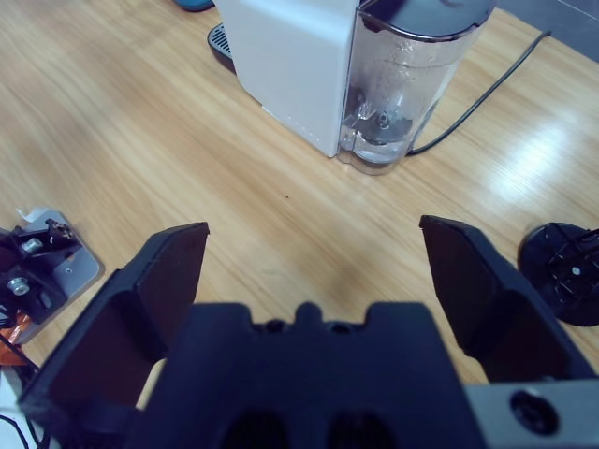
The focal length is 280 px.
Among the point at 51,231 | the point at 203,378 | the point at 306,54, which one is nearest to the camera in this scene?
the point at 203,378

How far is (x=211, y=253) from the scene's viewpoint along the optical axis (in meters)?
0.30

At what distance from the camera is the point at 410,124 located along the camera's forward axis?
0.871 ft

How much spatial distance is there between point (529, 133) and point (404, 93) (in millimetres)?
247

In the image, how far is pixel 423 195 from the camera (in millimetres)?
325

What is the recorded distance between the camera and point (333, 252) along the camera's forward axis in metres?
0.30

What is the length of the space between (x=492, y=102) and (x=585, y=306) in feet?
0.91

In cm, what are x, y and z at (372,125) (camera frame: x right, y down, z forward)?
(6.3, -10.9, 26.9)

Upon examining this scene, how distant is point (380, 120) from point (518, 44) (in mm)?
355

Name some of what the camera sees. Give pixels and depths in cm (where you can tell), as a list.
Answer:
- black cable (489,91)
- stand (562,271): 28.0 cm

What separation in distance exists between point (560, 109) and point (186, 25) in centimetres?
56.7

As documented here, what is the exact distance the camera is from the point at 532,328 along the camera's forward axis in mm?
67

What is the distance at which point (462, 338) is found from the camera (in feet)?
0.29

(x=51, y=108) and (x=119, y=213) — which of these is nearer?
(x=119, y=213)

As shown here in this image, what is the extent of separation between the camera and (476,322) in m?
0.08

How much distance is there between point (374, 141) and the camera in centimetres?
28.6

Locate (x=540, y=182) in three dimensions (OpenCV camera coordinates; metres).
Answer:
(0.281, -0.066, 0.330)

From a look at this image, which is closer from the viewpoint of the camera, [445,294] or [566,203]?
[445,294]
